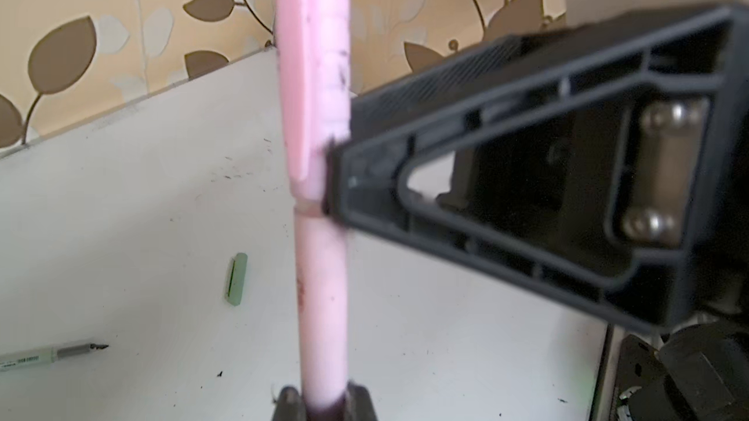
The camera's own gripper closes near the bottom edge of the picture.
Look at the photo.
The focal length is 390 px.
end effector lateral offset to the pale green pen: Left: 273 millimetres.
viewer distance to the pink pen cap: 73 millimetres.
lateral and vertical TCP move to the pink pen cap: Left: 3 millimetres; up: 81 millimetres.
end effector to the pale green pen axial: 174 millimetres.
